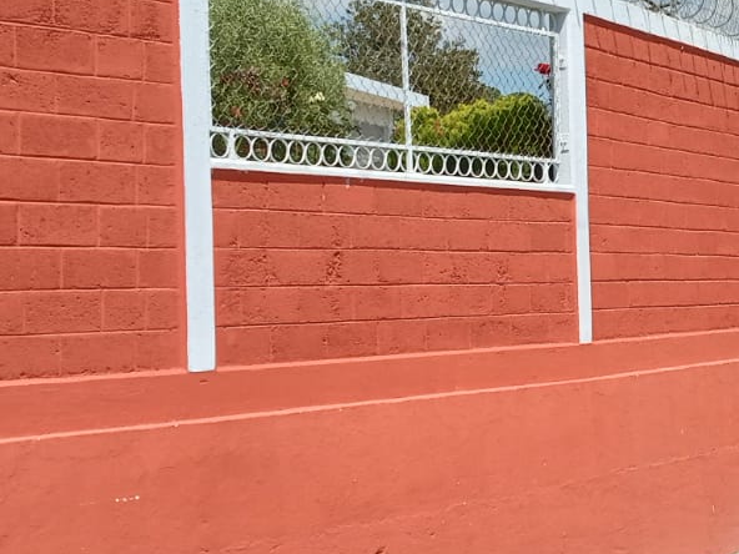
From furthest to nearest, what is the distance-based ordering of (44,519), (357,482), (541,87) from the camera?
(541,87) → (357,482) → (44,519)

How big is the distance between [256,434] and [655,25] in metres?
4.44

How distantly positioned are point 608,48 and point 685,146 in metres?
1.18

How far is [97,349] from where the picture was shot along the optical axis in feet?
19.3

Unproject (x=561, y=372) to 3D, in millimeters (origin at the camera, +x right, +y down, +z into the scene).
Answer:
(1110, 558, 7880)

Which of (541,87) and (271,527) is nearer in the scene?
(271,527)

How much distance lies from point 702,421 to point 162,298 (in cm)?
420

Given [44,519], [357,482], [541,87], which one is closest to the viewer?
[44,519]

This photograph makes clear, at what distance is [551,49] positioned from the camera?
8.16m

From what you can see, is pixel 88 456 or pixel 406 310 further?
pixel 406 310

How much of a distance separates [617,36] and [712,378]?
2392mm

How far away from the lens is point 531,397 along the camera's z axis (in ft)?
24.6

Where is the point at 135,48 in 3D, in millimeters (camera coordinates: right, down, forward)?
(-977, -979, 6069)

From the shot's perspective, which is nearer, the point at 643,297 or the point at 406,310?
the point at 406,310

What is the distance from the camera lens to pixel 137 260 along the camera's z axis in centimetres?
603

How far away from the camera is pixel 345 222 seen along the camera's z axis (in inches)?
266

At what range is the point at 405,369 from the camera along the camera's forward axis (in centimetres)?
694

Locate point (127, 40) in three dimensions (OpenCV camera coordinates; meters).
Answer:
(-1.00, -1.01, 6.05)

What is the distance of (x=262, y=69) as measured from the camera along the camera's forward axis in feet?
22.4

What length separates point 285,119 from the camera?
22.2ft

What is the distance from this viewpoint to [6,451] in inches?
215

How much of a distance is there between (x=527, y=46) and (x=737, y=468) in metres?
3.33

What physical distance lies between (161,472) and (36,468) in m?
0.54
